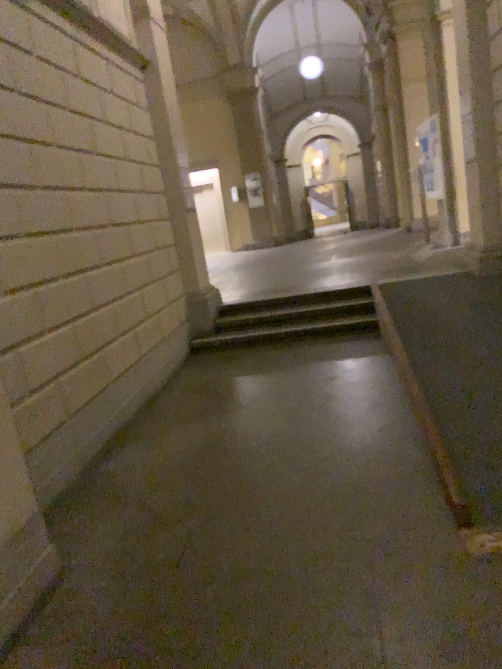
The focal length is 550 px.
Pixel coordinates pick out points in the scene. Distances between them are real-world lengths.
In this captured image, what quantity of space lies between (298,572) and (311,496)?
0.57 metres

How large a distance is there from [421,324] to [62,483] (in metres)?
3.14

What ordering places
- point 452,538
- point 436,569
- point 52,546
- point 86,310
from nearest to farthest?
point 436,569
point 452,538
point 52,546
point 86,310

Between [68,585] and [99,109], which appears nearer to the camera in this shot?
[68,585]

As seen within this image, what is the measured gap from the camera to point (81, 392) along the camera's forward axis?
3.48 meters

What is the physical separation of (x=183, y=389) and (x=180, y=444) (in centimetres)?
119

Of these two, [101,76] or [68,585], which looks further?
[101,76]

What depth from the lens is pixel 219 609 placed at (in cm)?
201

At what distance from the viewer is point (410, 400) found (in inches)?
135

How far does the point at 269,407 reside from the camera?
400 centimetres

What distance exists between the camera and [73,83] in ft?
13.0

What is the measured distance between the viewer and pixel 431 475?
2.69 meters

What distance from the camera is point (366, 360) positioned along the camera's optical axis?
4750 millimetres

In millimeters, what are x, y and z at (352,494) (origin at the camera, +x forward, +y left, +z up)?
(2650, -499, -808)

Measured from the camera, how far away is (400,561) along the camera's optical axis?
6.95ft

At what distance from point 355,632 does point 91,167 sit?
11.5 ft

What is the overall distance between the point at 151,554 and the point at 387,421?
66.8 inches

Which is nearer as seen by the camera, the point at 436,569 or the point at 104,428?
the point at 436,569

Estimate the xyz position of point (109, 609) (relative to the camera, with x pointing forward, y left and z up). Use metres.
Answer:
(2.11, 0.54, -1.09)

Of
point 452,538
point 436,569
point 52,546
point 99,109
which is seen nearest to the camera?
point 436,569

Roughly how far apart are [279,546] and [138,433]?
1.81m

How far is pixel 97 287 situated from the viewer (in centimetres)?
391

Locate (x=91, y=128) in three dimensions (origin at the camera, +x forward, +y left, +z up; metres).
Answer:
(4.16, 1.20, 1.52)
